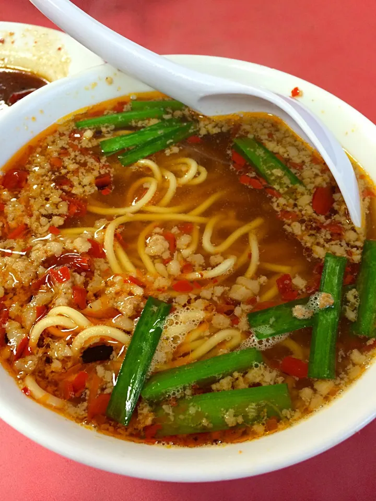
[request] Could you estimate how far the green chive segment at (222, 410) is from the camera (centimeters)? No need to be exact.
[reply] 19 centimeters.
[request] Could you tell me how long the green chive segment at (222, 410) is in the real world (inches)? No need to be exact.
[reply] 2 inches.
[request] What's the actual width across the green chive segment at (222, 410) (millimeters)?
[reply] 14 millimeters.
